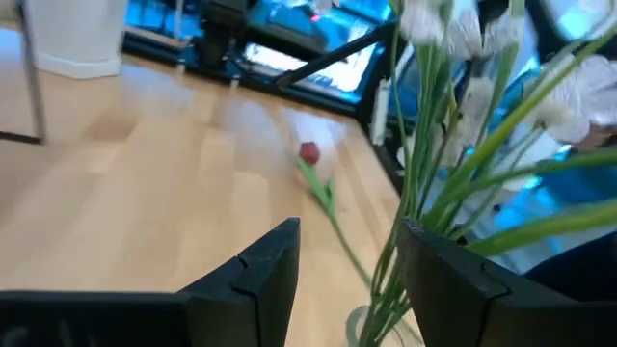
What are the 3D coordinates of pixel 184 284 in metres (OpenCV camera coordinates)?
(-0.117, 0.100, 0.287)

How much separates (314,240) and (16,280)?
281mm

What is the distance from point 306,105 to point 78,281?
571mm

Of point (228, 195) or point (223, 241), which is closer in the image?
point (223, 241)

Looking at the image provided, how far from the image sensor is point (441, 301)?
7.2cm

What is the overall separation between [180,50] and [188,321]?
72.4cm

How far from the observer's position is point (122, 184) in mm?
344

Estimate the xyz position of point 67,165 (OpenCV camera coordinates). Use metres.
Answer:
(-0.264, -0.012, 0.335)

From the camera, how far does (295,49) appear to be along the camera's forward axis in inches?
36.90

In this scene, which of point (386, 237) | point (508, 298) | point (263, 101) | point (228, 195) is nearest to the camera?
point (508, 298)

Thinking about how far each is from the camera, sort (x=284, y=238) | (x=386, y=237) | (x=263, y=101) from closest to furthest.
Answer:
(x=284, y=238) < (x=386, y=237) < (x=263, y=101)

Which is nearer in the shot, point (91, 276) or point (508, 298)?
point (508, 298)

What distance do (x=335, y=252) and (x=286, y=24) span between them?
0.805 meters

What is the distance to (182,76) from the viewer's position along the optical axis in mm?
608

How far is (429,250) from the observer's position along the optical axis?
0.078 meters

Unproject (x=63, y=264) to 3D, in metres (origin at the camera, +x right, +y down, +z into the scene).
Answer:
(-0.206, 0.073, 0.257)

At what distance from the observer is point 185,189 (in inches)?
14.80

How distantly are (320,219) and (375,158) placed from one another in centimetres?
27.2

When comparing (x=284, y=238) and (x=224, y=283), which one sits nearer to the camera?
(x=224, y=283)

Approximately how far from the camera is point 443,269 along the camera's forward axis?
0.071m

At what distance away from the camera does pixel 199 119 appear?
0.509 meters

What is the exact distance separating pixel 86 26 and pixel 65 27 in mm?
25

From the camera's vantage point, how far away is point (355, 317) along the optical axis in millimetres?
333
